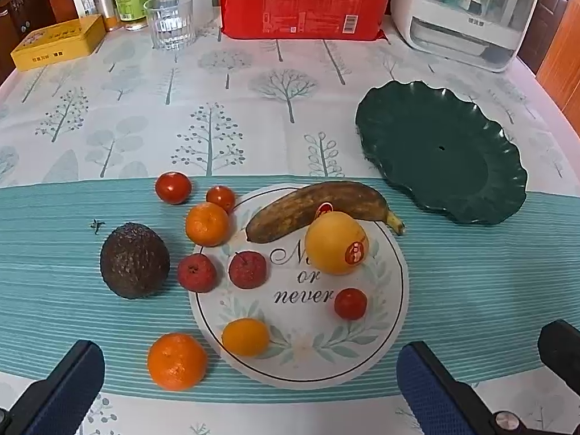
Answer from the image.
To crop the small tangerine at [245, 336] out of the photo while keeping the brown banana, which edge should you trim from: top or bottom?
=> bottom
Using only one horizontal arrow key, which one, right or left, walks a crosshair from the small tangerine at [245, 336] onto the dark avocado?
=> left
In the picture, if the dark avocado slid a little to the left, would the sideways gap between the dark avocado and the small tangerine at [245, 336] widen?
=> yes
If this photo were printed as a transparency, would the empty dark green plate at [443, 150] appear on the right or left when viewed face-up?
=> right
